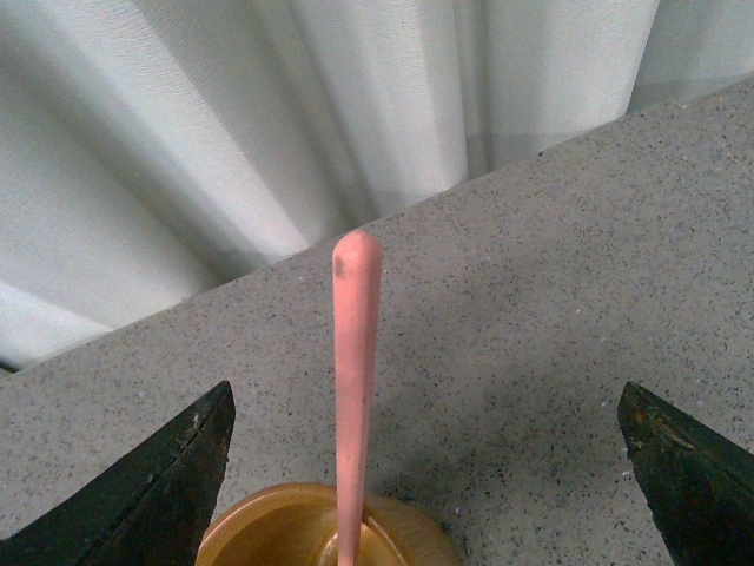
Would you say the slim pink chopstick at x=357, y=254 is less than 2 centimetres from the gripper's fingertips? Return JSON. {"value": false}
